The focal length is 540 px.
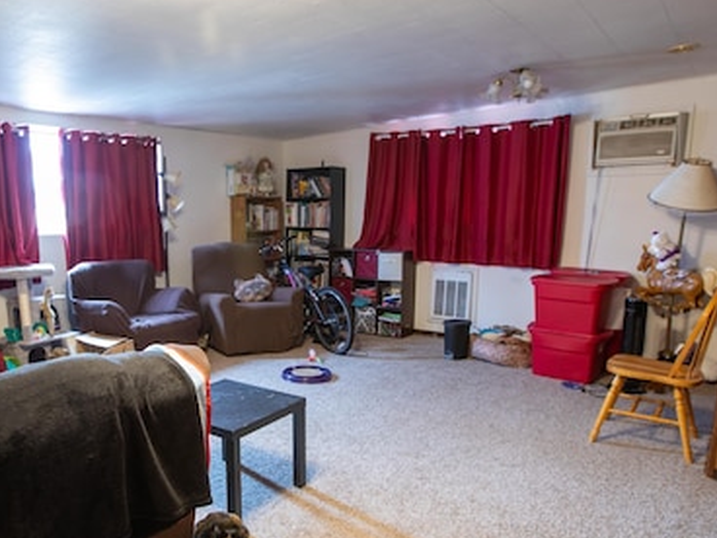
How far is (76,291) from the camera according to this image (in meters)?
4.15

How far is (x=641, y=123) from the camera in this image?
463 cm

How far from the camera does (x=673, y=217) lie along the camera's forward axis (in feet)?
15.1

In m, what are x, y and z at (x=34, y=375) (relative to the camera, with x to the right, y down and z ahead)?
(-0.81, 0.26, 1.22)

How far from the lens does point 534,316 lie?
4.91 meters

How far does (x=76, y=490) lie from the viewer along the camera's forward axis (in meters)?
1.18

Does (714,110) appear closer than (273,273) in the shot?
Yes

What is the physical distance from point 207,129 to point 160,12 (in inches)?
130

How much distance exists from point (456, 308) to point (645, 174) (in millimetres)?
1854

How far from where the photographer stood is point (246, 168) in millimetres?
6004

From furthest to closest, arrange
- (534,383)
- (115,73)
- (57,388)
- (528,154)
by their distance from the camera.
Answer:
(528,154), (534,383), (115,73), (57,388)

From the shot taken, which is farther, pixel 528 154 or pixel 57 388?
pixel 528 154

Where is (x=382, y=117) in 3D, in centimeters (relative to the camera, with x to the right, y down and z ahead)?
(17, -139, 535)

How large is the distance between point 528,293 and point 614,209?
94cm

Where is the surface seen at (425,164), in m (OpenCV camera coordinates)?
(0.58, -0.98, 5.55)

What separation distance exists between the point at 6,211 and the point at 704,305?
5202mm

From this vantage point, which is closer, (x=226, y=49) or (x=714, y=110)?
(x=226, y=49)

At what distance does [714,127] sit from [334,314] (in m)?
3.04

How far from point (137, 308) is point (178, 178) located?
4.65 ft

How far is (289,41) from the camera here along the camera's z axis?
9.32 ft

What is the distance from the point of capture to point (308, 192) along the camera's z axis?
6.20 metres

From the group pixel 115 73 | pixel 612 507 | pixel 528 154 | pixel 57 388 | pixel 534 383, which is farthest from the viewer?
pixel 528 154

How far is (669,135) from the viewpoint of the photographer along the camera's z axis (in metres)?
4.55
